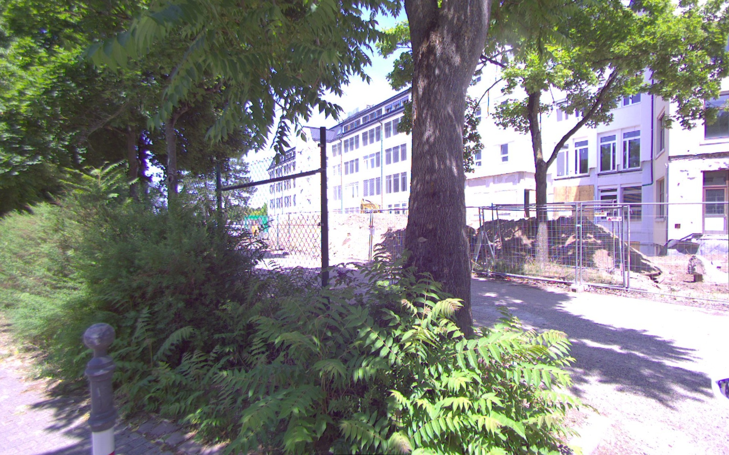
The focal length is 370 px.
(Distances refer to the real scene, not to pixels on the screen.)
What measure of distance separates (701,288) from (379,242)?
1007 cm

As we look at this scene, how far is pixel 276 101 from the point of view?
2194 millimetres

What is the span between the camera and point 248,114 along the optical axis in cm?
198

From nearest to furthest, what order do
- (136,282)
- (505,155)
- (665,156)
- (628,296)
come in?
(136,282) < (628,296) < (665,156) < (505,155)

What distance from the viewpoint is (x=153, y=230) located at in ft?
14.0

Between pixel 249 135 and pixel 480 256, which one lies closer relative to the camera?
pixel 249 135

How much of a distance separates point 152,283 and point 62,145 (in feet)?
35.7

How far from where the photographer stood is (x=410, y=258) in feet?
9.22

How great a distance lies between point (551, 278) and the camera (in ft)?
31.5

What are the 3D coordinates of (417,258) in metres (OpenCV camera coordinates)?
(0.38, 0.20, 2.78)

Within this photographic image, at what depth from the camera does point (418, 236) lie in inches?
110

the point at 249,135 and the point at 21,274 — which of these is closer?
the point at 249,135

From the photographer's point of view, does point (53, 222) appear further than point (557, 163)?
No

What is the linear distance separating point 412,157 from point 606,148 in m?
33.6

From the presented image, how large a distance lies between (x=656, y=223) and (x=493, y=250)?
18.0 metres

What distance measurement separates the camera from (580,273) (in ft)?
31.5

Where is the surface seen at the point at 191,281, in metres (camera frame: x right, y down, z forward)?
(-1.66, 0.47, 3.54)

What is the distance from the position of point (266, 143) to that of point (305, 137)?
14.9 inches

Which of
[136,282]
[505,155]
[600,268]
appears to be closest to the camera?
[136,282]

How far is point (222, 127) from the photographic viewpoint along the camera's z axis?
2208mm

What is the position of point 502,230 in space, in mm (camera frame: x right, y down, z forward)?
(5391, 3, 14843)

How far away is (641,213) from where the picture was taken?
28.1 metres

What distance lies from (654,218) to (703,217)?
11.9 feet
